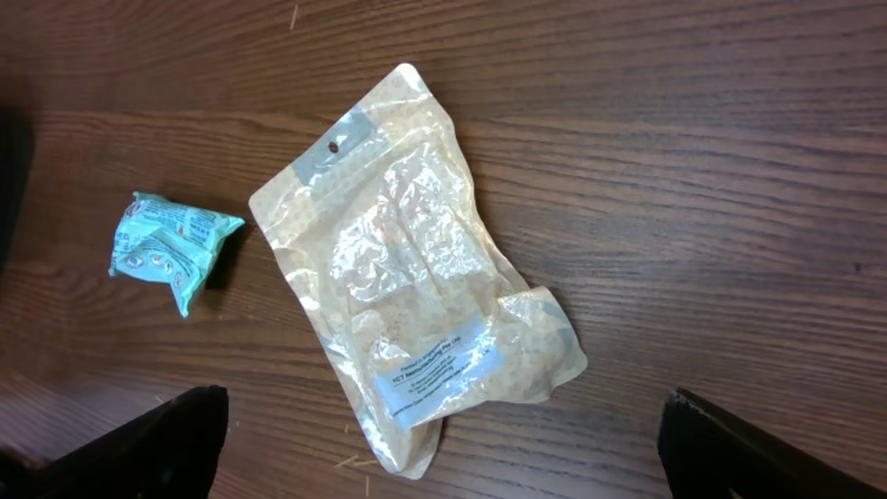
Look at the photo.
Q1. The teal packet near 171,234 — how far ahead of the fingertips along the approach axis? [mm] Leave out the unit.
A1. 253

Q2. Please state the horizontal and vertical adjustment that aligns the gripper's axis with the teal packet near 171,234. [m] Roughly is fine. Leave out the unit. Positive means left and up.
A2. [+0.21, -0.07]

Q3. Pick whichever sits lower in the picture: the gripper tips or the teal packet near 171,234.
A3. the gripper tips

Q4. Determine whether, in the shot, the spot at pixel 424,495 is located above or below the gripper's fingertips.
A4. below

